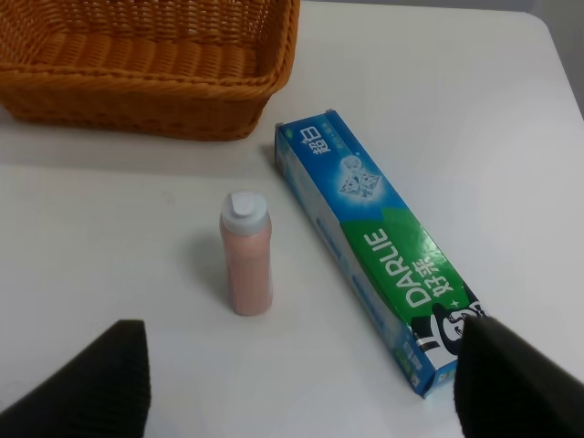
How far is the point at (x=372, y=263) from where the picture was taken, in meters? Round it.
Around 0.39 m.
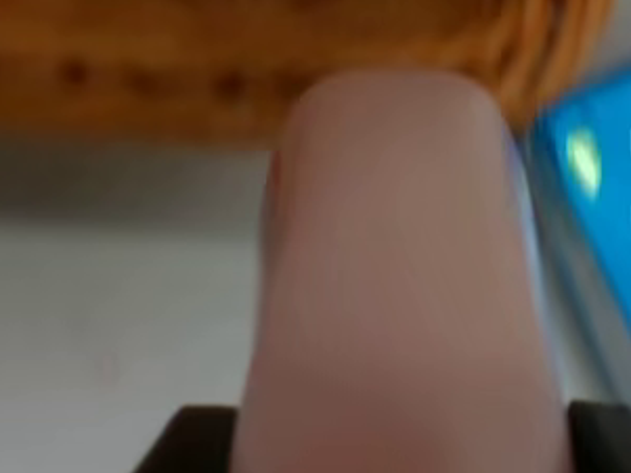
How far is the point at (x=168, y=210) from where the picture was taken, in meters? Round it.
Around 0.28 m.
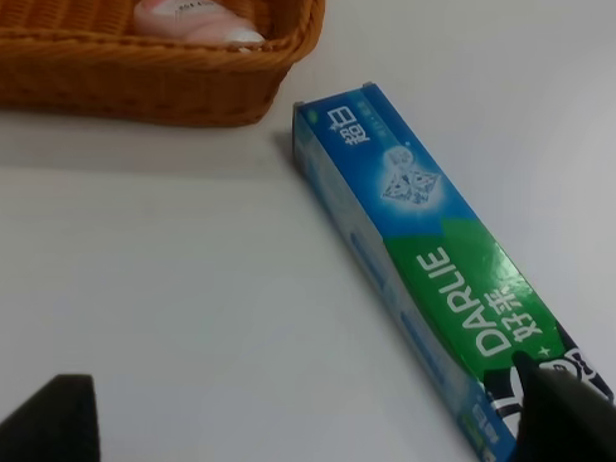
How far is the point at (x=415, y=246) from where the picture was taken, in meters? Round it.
Around 0.41 m.
